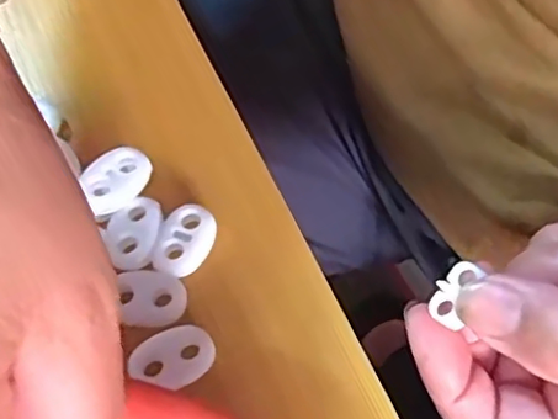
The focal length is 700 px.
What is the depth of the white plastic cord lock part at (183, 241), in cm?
19.8
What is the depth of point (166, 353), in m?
0.180
